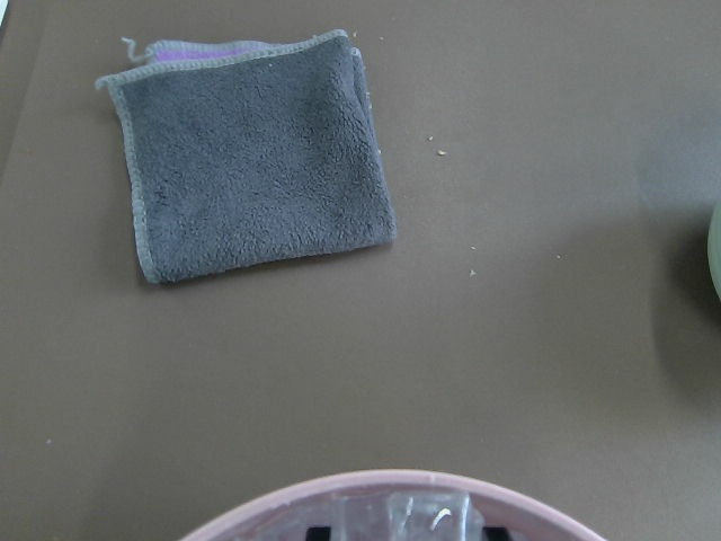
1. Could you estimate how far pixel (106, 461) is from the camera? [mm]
228 millimetres
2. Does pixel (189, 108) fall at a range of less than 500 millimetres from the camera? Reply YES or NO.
YES
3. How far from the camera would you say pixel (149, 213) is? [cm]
24.8 centimetres
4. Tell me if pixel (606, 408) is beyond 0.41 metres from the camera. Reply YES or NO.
NO
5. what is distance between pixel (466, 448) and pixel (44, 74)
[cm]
29.1 centimetres
